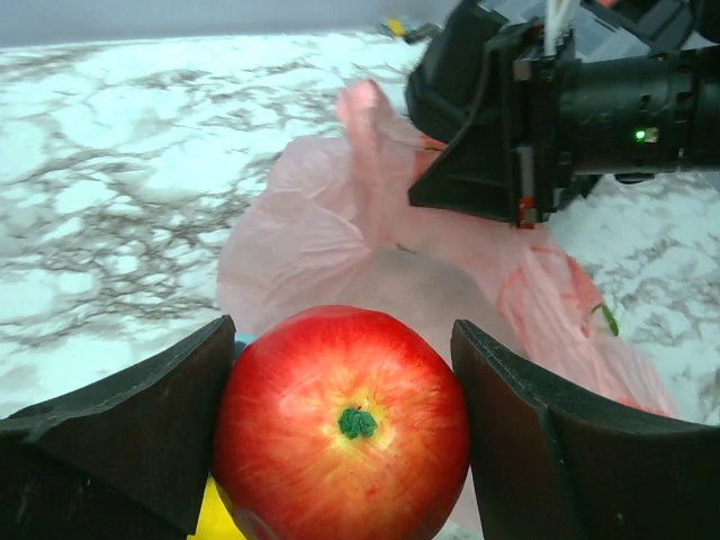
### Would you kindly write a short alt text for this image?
Robot grippers working around a thin plastic bag on a marbled tabletop, with a round red item up close.

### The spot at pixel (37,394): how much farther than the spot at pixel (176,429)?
The gap is 0.25 m.

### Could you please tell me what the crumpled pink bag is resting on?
It is resting on a white and grey marble-patterned surface.

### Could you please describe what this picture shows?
A shiny red, round fruit-like object sits between the dark fingers of a gripper, with a crumpled pink plastic bag and another black robotic gripper over a marble-patterned surface behind it.

